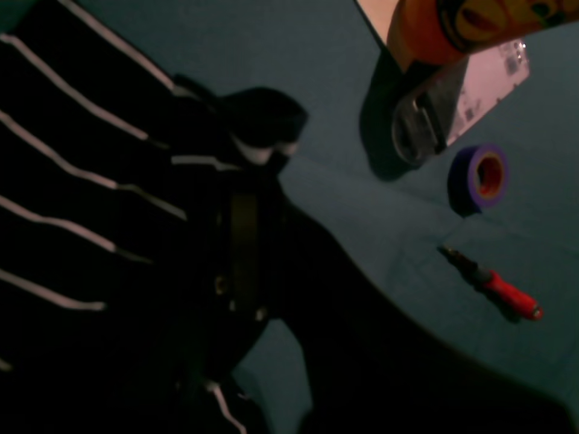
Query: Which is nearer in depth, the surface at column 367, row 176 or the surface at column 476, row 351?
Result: Looking at the surface at column 367, row 176 and the surface at column 476, row 351, the camera sits closer to the surface at column 367, row 176.
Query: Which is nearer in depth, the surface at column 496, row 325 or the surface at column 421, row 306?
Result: Looking at the surface at column 496, row 325 and the surface at column 421, row 306, the camera sits closer to the surface at column 421, row 306.
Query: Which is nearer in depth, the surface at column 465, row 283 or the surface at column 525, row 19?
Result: Looking at the surface at column 465, row 283 and the surface at column 525, row 19, the camera sits closer to the surface at column 525, row 19.
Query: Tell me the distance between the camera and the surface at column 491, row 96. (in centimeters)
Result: The surface at column 491, row 96 sits 27.1 cm from the camera.
